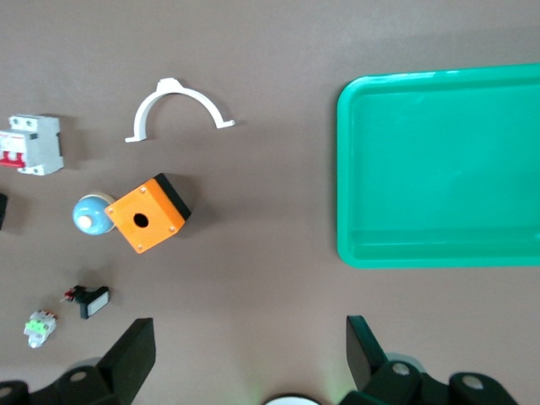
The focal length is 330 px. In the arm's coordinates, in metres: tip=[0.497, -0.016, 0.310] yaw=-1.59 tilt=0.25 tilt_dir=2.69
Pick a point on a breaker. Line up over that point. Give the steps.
Breaker: pixel (29, 145)
Going straight down, the gripper lands at: (285, 171)
Gap right in the picture ≈ -0.328 m
Gap up in the picture ≈ 0.046 m
Picture right, in the arm's axes = (cos(yaw), sin(yaw)) = (cos(-1.59), sin(-1.59)) = (-0.019, -1.000)
Picture up, in the arm's axes = (-sin(yaw), cos(yaw)) = (1.000, -0.019)
Move = gap right × picture right + gap up × picture up = -0.328 × (-0.019, -1.000) + 0.046 × (1.000, -0.019) = (0.052, 0.327) m
Goal = tip + move = (0.497, -0.016) + (0.052, 0.327) = (0.549, 0.311) m
Distance to move = √(0.052² + 0.327²) = 0.331 m
Lined up before the move (within 0.02 m)? 0.331 ≥ 0.02, so no
